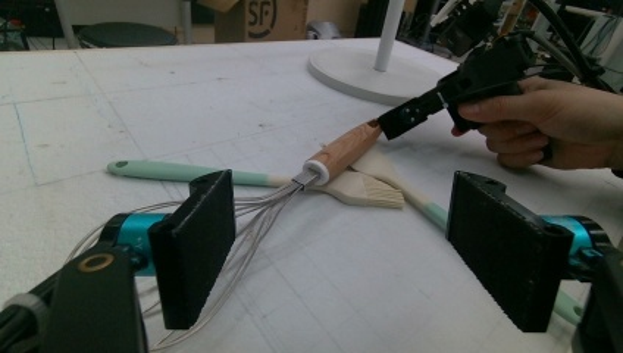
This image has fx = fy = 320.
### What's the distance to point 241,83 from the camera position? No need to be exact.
Roughly 38 cm from the viewpoint.

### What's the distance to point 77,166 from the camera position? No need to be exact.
Roughly 21 cm from the viewpoint.

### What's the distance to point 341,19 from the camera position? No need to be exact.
Roughly 314 cm from the viewpoint.

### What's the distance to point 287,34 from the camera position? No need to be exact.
Roughly 197 cm from the viewpoint.

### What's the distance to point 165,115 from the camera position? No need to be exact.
Roughly 29 cm from the viewpoint.

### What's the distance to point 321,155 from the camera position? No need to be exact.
Roughly 22 cm from the viewpoint.

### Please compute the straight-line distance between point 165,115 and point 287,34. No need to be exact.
My estimate is 188 cm.

